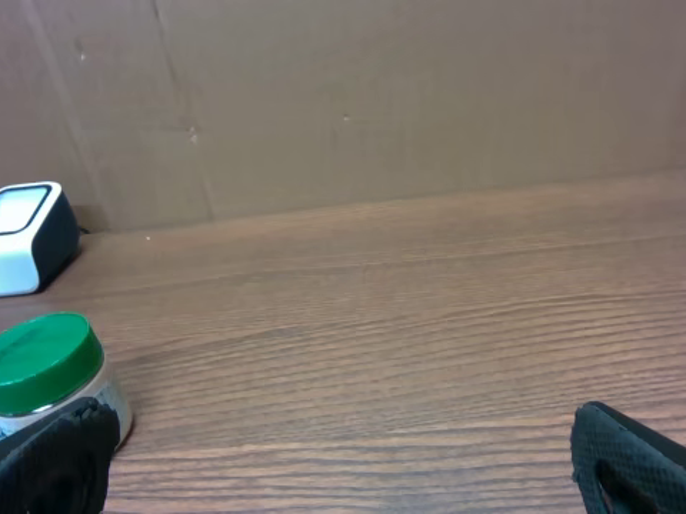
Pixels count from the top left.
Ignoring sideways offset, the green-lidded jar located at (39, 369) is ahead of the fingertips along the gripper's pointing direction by 13.5 cm.
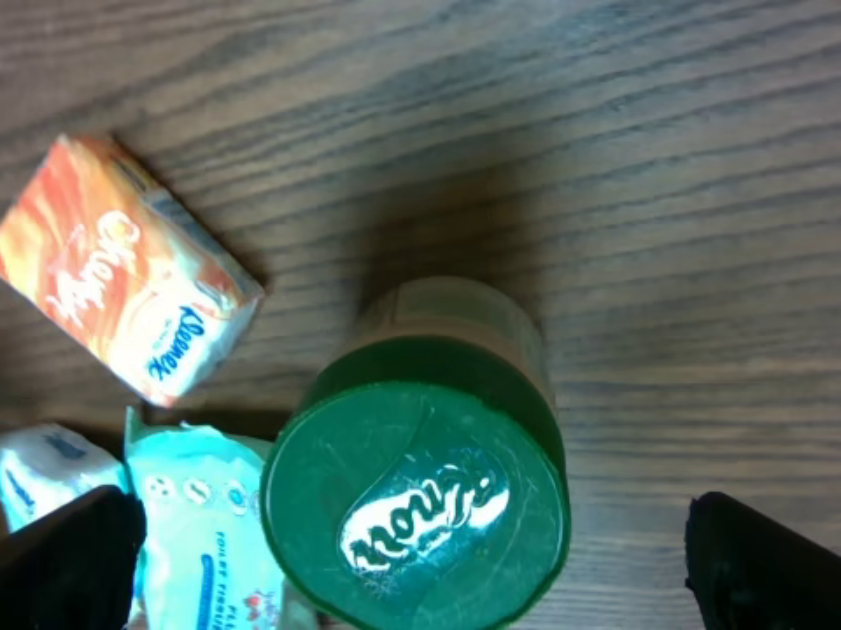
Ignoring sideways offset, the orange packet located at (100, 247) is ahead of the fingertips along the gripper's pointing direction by 8.7 cm.
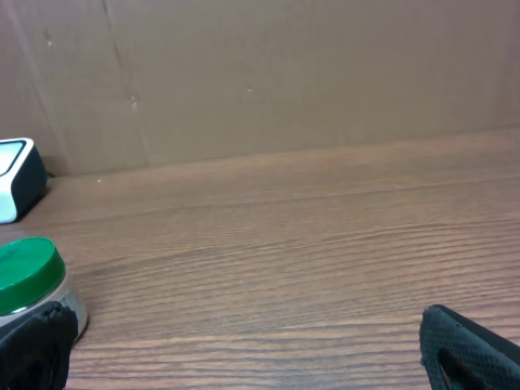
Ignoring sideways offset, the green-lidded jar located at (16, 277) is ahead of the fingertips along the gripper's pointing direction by 13.8 cm.
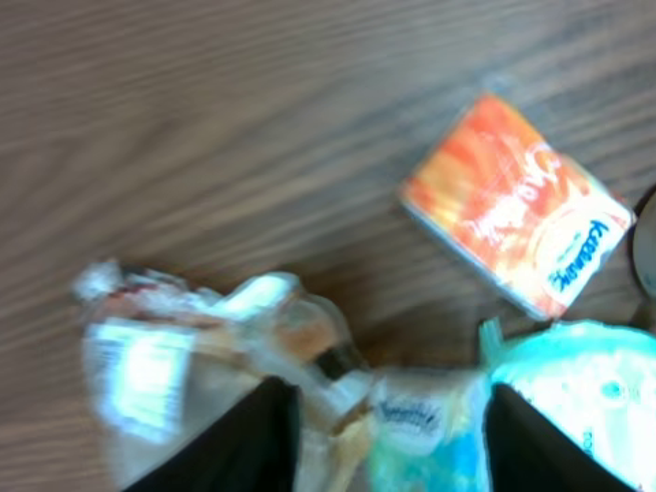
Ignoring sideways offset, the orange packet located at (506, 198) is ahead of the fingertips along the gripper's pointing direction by 8.0 cm.
